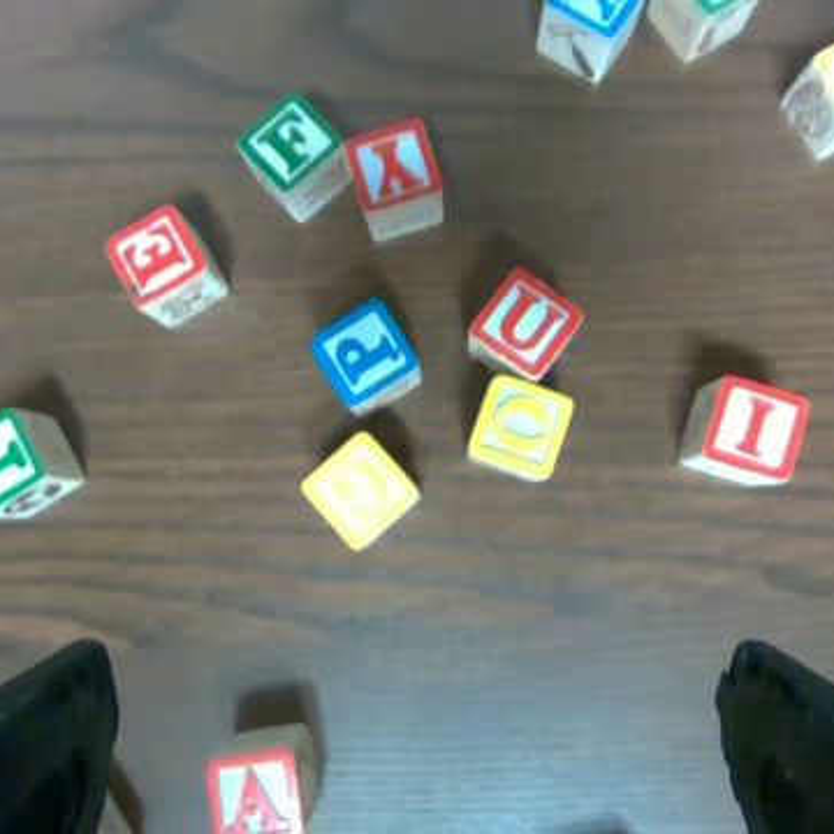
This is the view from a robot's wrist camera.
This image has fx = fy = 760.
1. Which direction, right or left, is a sideways-moving arm going if it passes over the block located at (12, 462) before the yellow cube located at (362, 489)?
Right.
2. If the image is given a quarter turn counterclockwise, would the yellow cube located at (362, 489) end up below or above the block located at (12, 462)?
Above.
